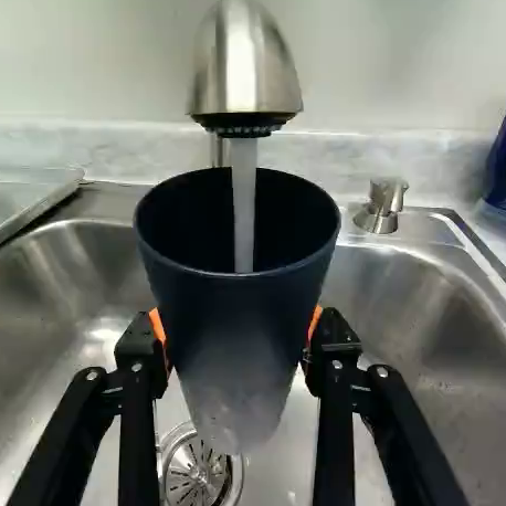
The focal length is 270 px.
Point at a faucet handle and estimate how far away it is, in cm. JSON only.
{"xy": [387, 190], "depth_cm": 30.5}
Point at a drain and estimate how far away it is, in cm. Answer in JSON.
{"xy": [200, 475], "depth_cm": 32.4}
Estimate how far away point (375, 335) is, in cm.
35.9
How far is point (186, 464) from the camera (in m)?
0.333
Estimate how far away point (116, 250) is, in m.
0.385
